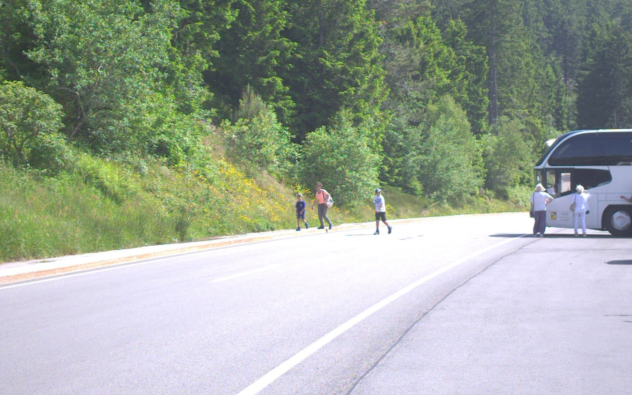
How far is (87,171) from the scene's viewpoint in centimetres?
3407

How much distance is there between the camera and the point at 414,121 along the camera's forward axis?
7617 centimetres

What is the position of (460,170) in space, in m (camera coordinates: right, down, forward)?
(9.36, -1.73, 77.67)

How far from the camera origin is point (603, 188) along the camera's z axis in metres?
38.0

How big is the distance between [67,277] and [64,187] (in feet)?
35.2

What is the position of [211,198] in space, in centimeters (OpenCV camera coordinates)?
(-360, 4, 4109)

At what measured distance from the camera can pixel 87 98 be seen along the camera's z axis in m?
38.9

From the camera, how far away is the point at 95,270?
2353 cm

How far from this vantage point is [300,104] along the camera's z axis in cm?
6351

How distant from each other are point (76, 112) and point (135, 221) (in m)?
3.59

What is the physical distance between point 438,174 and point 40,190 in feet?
166

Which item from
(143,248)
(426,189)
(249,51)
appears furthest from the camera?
(426,189)

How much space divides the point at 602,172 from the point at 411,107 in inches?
1620

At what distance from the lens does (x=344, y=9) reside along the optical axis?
66.3 meters

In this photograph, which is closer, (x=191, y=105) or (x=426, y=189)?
(x=191, y=105)

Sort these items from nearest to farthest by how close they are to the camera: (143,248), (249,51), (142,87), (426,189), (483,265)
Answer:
1. (483,265)
2. (143,248)
3. (142,87)
4. (249,51)
5. (426,189)

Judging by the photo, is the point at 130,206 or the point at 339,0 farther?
the point at 339,0

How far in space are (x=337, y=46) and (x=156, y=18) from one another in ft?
94.2

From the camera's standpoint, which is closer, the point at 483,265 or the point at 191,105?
the point at 483,265

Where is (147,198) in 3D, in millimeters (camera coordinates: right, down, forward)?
(-5042, 40, 35939)

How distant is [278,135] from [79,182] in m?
19.8

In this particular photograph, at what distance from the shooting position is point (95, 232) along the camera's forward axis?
30.3 metres

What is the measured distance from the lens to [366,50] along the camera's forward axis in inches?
2560
